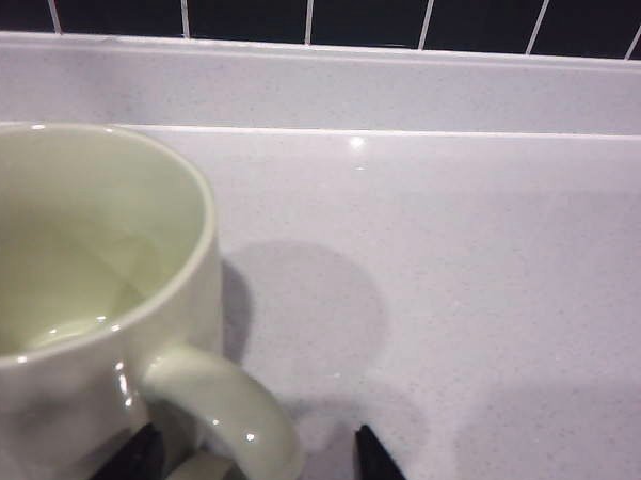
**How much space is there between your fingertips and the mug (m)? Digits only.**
0.111

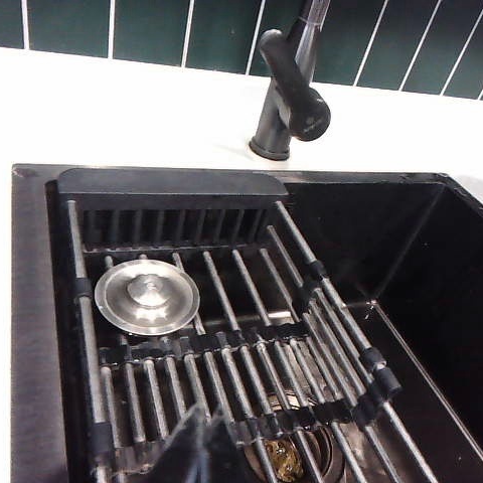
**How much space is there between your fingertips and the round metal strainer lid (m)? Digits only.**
0.292

